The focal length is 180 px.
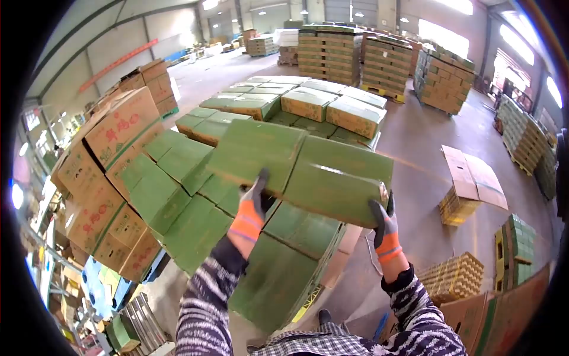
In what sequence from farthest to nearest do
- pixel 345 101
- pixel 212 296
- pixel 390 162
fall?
pixel 345 101, pixel 390 162, pixel 212 296

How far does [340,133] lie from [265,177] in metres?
0.51

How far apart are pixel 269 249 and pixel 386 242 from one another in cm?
30.7

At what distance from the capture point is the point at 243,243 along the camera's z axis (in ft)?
1.19

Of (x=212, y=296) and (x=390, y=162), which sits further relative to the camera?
(x=390, y=162)

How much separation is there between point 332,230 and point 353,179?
0.16 metres

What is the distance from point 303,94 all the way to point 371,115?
369mm

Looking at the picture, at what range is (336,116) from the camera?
2.638ft

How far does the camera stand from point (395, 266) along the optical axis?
32.8cm

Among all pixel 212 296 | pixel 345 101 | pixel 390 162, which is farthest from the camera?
pixel 345 101

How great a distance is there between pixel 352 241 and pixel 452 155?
4.150 feet

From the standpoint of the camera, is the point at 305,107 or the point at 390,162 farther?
the point at 305,107

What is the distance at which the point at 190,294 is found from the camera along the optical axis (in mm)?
257

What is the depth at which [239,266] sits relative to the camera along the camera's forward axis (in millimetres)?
340

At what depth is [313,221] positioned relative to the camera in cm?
51.2

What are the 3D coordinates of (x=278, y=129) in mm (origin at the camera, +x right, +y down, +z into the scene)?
(-38, -129, 502)

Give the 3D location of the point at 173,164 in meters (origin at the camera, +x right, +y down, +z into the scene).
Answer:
(-0.466, -0.046, 0.606)

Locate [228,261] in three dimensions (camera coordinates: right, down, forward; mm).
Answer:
(-133, 177, 329)

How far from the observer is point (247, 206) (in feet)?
1.29

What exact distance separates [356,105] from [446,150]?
125.7cm

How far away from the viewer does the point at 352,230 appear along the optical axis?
129.9cm

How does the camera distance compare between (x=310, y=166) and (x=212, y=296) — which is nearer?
(x=212, y=296)

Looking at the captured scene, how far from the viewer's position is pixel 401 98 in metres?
3.23
